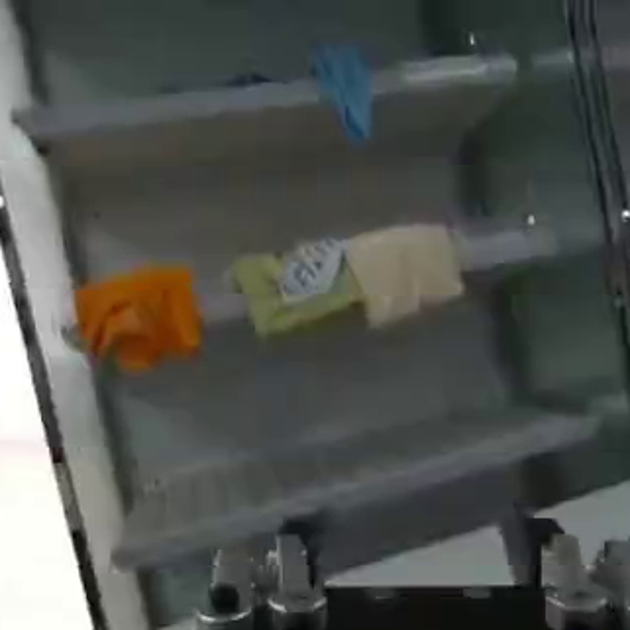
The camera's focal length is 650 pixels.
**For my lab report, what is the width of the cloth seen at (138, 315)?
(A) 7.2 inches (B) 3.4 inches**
A

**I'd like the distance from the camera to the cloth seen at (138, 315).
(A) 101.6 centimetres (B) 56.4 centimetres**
A

